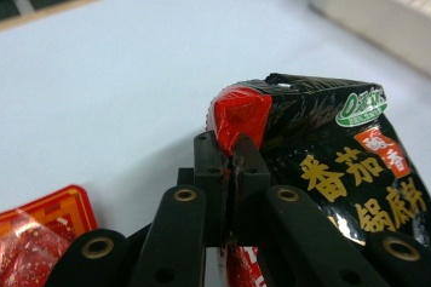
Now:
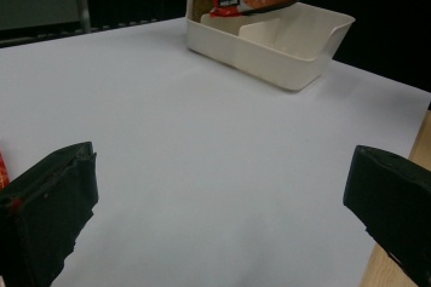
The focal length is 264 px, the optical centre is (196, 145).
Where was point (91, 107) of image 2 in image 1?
[193, 123]
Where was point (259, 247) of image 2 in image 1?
out of view
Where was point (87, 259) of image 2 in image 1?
out of view
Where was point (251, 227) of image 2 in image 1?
out of view
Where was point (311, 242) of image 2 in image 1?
out of view
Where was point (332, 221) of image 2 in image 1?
out of view
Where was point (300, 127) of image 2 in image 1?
out of view
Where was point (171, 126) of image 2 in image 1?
hidden
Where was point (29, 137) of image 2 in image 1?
[124, 179]
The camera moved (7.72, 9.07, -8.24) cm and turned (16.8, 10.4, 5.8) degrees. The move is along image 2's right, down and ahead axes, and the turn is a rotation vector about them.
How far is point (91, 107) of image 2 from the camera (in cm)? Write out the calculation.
Same point in image 1: (193, 123)
Lens distortion: small
Corrected for the turn = (193, 123) rotated by (-16.8, -10.4, -5.8) degrees = (145, 205)
Parallax in y = 205 - 107 = 98 px
Pixels from centre = 205 - 145 = 60 px
Depth = (focal length * move down - pixels from centre * move ahead) / parallax = (264 * 9.07 - 60 * (-8.24)) / 98 = (2394.48 - (-494.4)) / 98 = 2888.88 / 98 = 29.5 cm
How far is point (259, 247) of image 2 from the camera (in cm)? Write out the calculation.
Same point in image 1: out of view, so can't triangulate
Depth: about 18.7 cm
